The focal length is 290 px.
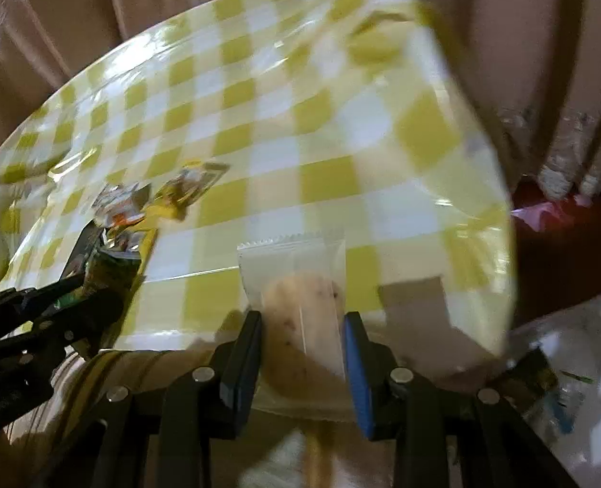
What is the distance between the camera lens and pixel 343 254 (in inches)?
4.97

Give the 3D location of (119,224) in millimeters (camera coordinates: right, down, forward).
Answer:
(-223, -24, 312)

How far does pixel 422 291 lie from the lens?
20.0cm

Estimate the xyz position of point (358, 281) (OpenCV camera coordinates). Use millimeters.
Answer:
(43, 28, 217)

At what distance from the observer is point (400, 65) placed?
0.735 feet

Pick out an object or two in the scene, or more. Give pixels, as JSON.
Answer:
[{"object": "clear packet", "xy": [300, 291]}]

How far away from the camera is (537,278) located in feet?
2.55

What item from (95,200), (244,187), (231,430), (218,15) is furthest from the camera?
(218,15)

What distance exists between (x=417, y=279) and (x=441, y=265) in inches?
0.88

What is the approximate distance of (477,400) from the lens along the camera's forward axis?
62 mm

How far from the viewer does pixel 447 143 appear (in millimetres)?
206

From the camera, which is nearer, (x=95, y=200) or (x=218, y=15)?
(x=95, y=200)

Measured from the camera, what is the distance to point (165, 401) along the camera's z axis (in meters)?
0.06

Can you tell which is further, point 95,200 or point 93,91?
point 93,91

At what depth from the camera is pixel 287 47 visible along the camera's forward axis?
37.1 cm

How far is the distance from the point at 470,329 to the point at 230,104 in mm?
419

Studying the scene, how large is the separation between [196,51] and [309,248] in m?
0.52

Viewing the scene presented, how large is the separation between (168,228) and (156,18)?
1.592ft
